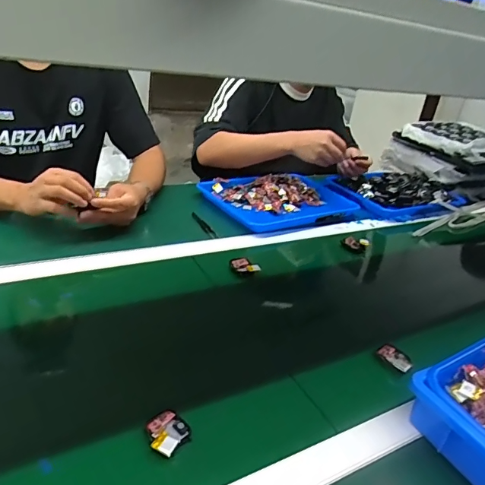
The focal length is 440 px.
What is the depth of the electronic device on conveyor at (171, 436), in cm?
44.9
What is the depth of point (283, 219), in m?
1.036
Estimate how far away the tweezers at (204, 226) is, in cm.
89.4
